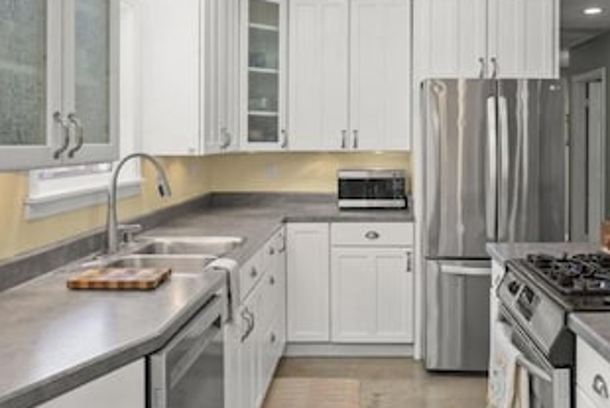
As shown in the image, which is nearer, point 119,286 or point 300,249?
point 119,286

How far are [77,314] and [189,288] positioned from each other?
0.37m

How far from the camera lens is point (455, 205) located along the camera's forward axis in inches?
152

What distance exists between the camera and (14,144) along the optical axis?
5.16ft

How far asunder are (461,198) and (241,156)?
1728 millimetres

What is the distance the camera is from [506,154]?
3781 millimetres

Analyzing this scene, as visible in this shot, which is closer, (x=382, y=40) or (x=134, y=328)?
(x=134, y=328)

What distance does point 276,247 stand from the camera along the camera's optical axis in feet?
12.3

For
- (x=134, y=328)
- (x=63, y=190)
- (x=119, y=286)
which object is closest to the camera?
(x=134, y=328)

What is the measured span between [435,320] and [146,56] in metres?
2.26

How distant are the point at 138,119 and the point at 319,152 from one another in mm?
1685

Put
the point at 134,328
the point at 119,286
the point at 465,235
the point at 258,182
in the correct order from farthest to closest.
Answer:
1. the point at 258,182
2. the point at 465,235
3. the point at 119,286
4. the point at 134,328

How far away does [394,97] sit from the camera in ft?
14.2

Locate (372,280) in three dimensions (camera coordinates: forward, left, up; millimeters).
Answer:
(4157, -446, -484)

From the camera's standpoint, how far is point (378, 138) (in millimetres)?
4374

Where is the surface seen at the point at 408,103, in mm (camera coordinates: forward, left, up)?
(4304, -715, 693)

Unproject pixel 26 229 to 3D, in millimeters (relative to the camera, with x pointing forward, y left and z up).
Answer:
(2239, 920, -76)

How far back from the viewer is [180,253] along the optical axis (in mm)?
2849

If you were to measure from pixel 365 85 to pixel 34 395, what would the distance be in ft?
11.1

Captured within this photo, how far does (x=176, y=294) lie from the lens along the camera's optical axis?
6.62ft

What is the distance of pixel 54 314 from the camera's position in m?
1.81

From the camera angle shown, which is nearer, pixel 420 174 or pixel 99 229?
pixel 99 229

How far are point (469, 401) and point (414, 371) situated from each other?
0.52 meters
